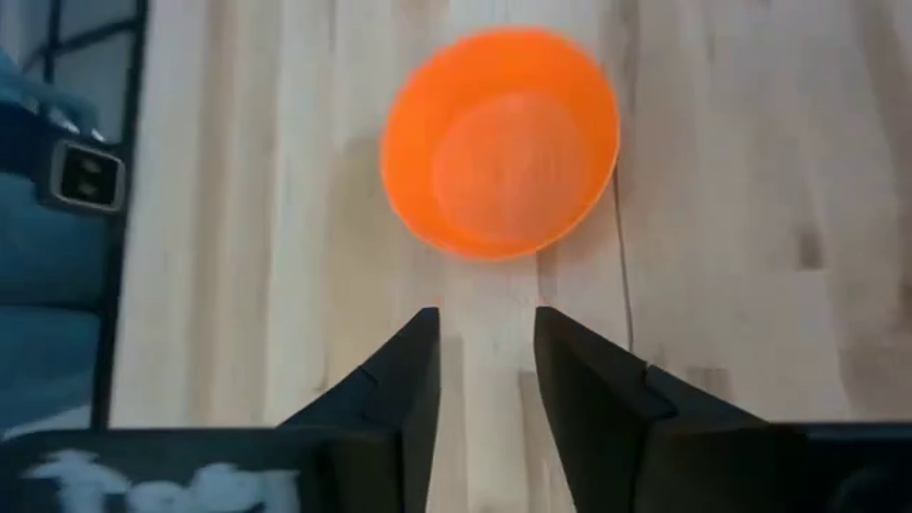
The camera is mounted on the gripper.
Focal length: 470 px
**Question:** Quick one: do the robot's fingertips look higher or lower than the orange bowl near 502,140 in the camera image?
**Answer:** Lower

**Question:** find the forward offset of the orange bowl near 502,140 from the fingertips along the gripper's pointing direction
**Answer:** 180 mm

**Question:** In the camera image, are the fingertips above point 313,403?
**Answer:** Yes

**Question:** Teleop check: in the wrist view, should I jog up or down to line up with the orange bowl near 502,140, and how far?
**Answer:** Up 23 mm

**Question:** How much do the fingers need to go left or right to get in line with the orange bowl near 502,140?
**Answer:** Right 17 mm

